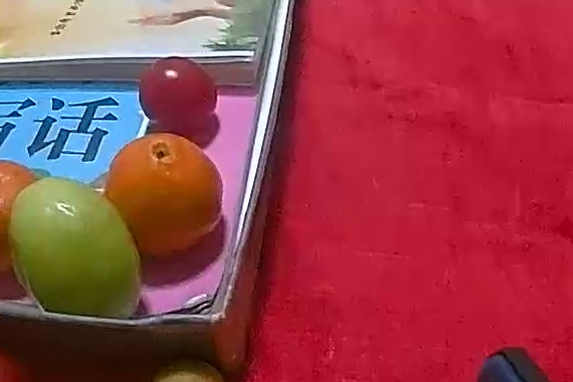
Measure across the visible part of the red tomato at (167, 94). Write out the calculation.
True size ≈ 3.4 cm
Opposite edges: (139, 85), (216, 110)
Size in the image = √((216 − 139)² + (110 − 85)²) = 81 px
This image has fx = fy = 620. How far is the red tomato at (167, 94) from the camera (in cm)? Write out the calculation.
Distance from the camera = focal length × true size / size in the image = 620 × 3.4 / 81 = 26.0 cm
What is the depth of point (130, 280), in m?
0.189
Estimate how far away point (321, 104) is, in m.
0.261
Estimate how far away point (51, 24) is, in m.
0.321
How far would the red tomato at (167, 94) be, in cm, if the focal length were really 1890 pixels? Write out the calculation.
Distance from the camera = focal length × true size / size in the image = 1890 × 3.4 / 81 = 79.3 cm
